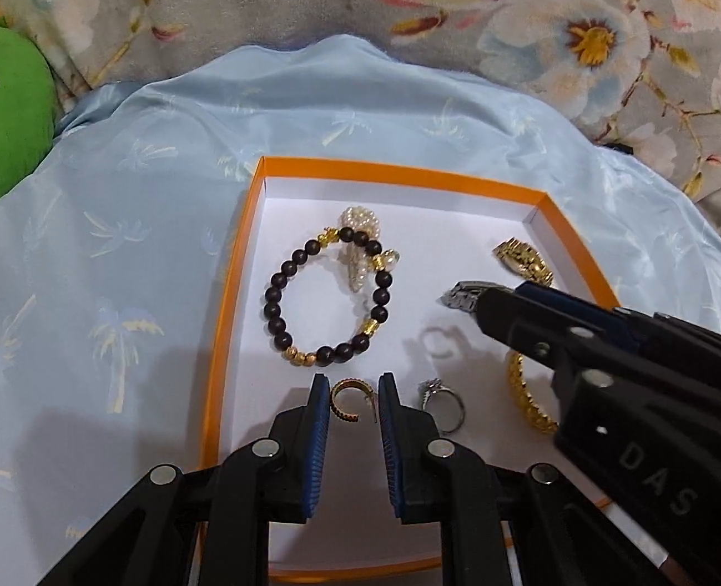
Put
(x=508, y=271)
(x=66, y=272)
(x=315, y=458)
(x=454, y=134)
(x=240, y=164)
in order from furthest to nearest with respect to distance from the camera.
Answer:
(x=454, y=134)
(x=240, y=164)
(x=508, y=271)
(x=66, y=272)
(x=315, y=458)

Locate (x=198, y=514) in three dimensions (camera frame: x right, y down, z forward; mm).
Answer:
(-37, 51, 60)

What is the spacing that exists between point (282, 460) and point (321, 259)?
125 mm

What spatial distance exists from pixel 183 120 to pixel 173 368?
22.4 cm

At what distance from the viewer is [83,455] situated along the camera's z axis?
9.3 cm

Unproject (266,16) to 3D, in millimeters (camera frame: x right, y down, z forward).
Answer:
(-90, -273, 246)

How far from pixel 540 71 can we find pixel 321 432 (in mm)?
410

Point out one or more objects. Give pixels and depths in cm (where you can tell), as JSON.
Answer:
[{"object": "gold watch", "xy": [522, 259], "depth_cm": 19.9}, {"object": "grey floral blanket", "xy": [575, 18]}, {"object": "gold hoop earring", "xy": [350, 398]}, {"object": "silver ring", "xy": [442, 400]}, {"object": "gold bangle", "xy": [528, 395]}, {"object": "orange-rimmed white tray", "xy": [236, 289], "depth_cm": 13.9}]

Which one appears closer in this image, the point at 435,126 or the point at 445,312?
the point at 445,312

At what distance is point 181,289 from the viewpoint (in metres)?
0.155

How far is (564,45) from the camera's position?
0.813 ft

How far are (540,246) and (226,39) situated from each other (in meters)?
0.351

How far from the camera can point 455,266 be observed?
7.78 inches

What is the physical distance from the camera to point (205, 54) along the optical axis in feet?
0.866

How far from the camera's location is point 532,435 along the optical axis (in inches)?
5.35

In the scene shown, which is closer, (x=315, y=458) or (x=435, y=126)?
(x=315, y=458)

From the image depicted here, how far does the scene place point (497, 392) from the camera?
14.8 cm

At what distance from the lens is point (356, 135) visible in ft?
0.837
